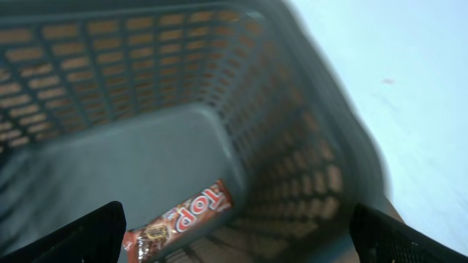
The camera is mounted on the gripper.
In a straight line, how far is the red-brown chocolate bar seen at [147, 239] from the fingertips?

0.310 meters

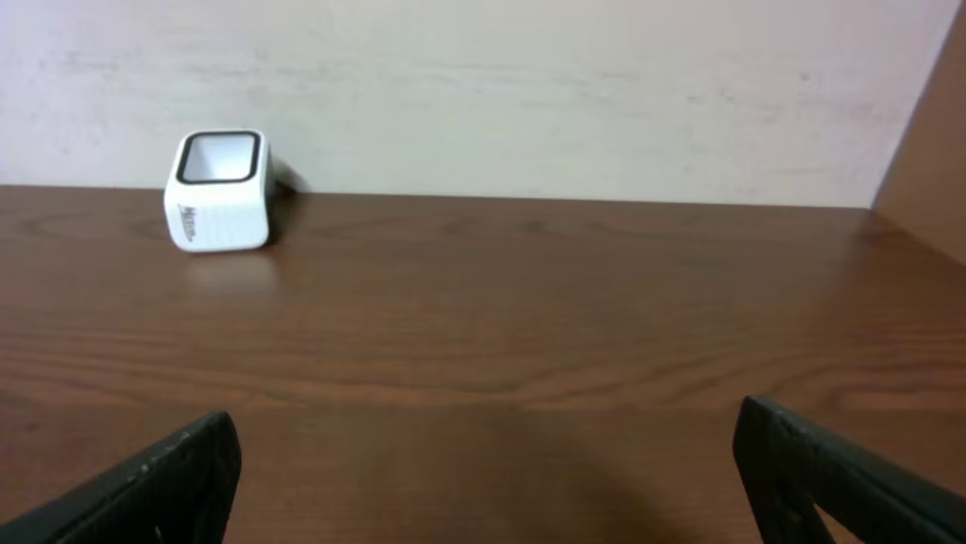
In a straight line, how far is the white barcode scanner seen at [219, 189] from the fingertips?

0.443 meters

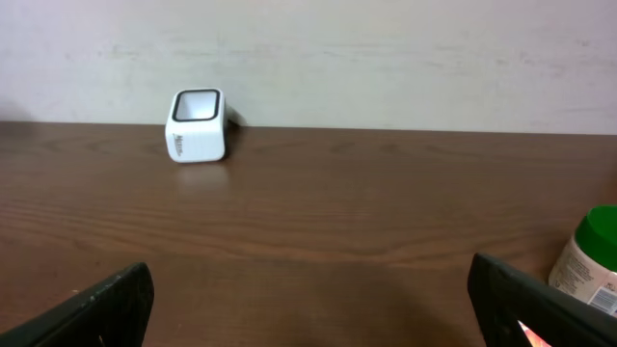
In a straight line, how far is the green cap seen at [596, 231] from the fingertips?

0.270 meters

